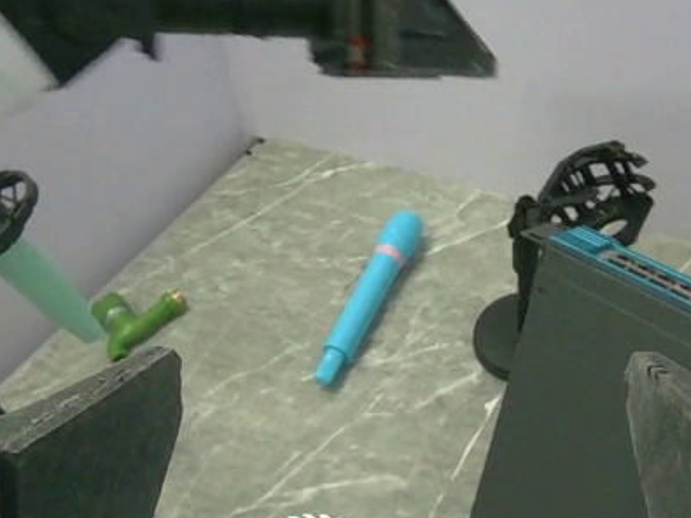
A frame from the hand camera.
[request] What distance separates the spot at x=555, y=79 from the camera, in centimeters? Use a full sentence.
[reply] The spot at x=555, y=79 sits 78.8 cm from the camera.
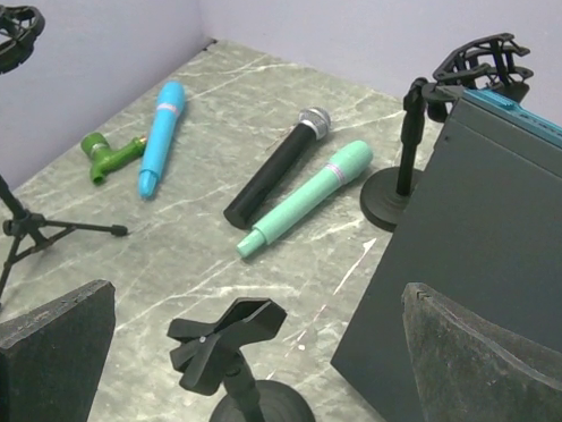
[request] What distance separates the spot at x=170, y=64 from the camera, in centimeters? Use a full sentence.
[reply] The spot at x=170, y=64 sits 96.7 cm from the camera.
